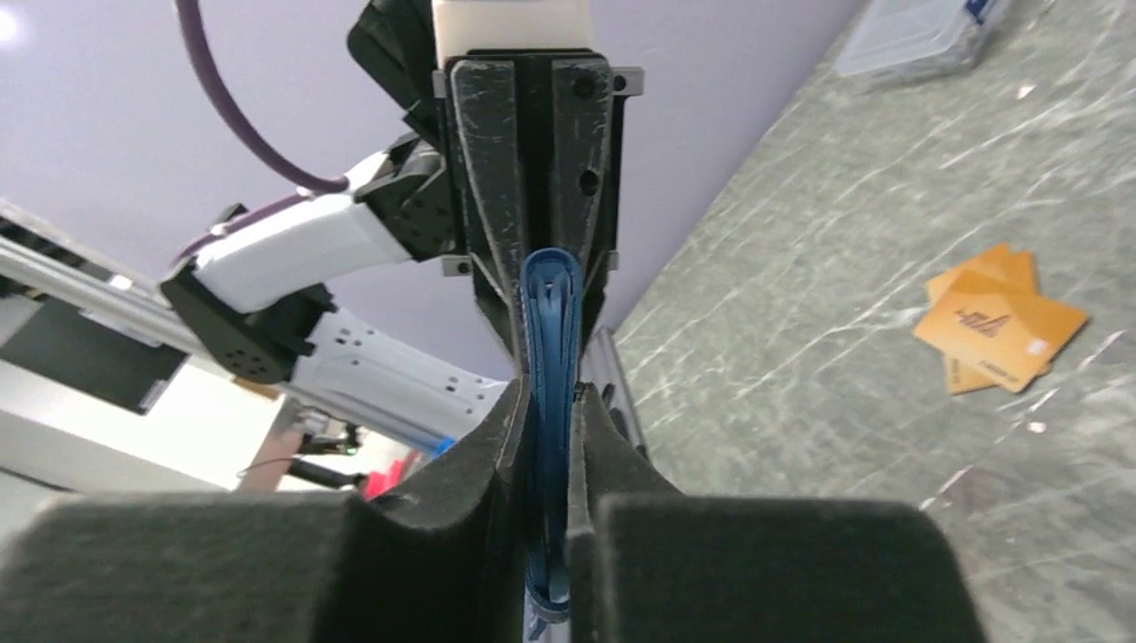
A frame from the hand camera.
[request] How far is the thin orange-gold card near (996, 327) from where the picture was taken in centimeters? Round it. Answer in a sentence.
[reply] It's about 34 cm away.
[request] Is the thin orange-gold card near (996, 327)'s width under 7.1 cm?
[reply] yes
